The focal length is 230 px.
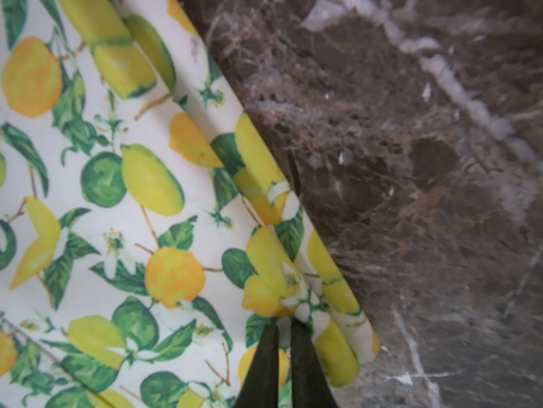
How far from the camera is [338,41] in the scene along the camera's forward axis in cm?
7.5

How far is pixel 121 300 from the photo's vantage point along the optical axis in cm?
9.9

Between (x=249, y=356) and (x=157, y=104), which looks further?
(x=249, y=356)

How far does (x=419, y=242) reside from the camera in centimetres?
8.6

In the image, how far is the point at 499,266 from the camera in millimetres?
84

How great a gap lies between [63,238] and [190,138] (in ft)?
0.224

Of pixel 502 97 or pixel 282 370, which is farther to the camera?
pixel 282 370

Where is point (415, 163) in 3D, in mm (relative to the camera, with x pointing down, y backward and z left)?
(-13, -80, -52)

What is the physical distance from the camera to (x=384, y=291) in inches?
3.68

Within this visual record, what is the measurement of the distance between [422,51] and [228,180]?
0.074m

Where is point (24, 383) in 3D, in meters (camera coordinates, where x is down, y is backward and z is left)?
(0.080, -0.119, 0.118)

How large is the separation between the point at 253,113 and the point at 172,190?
3.8 cm

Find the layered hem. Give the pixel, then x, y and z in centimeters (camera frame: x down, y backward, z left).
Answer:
[313,285], at (2.9, -8.7, -1.6)

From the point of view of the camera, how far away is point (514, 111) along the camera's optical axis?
2.81 inches

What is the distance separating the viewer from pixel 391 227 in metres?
0.087

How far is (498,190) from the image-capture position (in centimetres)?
7.8

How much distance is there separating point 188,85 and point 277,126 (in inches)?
1.25
